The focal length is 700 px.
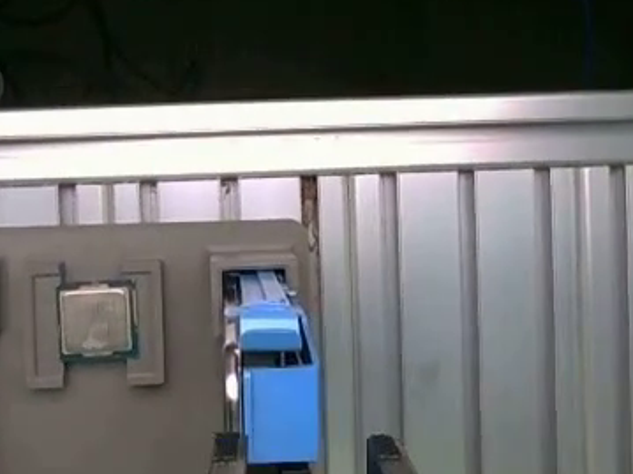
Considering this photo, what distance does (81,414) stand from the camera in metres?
0.331

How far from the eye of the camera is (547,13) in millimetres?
1210

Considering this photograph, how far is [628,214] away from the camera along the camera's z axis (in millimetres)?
366

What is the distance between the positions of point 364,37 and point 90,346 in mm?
951

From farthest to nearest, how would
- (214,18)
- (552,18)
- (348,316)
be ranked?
(552,18)
(214,18)
(348,316)

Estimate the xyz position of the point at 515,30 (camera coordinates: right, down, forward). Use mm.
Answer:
(342, -356, 1205)

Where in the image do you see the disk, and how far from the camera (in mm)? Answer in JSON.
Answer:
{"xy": [272, 370], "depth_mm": 190}

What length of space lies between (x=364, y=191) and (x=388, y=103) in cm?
4.6

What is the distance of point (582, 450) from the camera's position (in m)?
0.372

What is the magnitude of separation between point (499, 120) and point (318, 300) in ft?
0.420

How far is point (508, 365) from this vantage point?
36.4 centimetres

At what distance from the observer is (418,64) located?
118.5 centimetres

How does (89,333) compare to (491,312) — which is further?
(491,312)

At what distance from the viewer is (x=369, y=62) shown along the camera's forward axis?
1.172 metres

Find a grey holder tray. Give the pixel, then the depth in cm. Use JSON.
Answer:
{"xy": [170, 467], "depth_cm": 33.8}

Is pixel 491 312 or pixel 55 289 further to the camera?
pixel 491 312

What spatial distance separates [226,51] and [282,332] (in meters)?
1.020

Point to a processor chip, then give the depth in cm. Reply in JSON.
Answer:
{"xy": [96, 321], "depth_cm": 31.8}

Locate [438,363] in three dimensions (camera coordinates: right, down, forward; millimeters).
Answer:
(60, 63, 360)

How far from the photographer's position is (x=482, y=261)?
358mm
